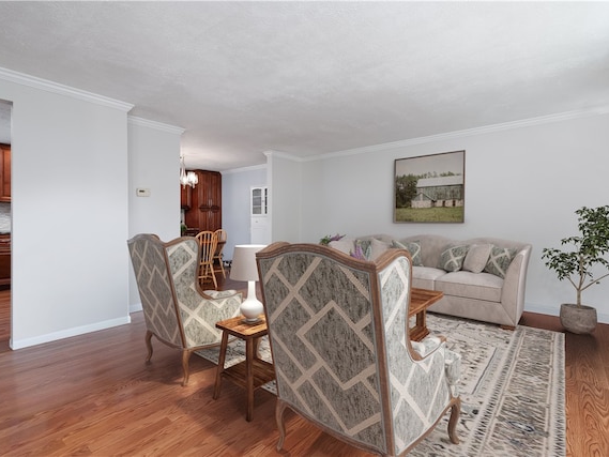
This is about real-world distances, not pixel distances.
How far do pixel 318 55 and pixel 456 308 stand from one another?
121 inches

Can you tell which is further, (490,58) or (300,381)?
(490,58)

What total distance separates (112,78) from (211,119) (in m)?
1.30

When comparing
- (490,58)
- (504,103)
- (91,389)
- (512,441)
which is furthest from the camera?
(504,103)

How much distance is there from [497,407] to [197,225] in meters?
7.21

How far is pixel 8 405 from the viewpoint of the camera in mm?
1960

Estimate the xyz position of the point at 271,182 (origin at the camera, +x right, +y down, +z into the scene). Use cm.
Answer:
(-62, -85, 589)

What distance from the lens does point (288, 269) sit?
4.13ft

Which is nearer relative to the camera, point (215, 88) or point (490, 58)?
point (490, 58)

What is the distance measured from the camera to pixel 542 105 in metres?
3.63

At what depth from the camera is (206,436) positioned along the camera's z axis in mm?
1699

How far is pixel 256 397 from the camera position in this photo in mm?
2096

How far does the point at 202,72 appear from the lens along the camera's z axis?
8.94 feet

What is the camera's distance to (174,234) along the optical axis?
4.34 metres

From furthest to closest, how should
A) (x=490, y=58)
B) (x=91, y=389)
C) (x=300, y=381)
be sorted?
(x=490, y=58) > (x=91, y=389) > (x=300, y=381)

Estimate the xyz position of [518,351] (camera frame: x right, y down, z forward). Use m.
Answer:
(1.88, 1.08, 2.88)

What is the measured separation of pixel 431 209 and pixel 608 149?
2.01 m

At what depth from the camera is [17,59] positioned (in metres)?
2.50

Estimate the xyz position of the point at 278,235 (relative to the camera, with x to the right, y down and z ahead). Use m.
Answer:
(-0.49, 0.14, 6.06)

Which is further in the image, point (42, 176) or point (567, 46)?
point (42, 176)

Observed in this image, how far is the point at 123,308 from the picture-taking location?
11.6 ft

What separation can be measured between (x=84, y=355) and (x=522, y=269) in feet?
14.1

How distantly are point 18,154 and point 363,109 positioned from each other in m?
3.42
